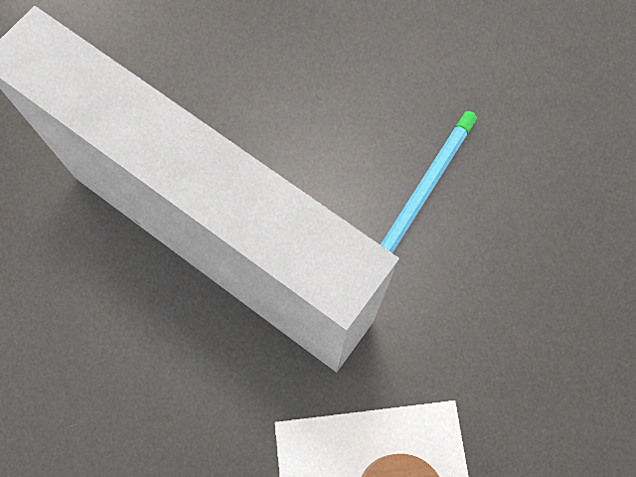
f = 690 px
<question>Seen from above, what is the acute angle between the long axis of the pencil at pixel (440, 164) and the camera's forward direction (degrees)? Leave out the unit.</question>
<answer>32</answer>
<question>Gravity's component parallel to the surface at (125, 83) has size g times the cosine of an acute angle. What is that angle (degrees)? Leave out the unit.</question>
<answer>90</answer>
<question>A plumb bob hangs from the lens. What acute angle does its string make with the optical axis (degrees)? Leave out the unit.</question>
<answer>18</answer>
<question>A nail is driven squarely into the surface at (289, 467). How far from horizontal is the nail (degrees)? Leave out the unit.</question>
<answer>90</answer>
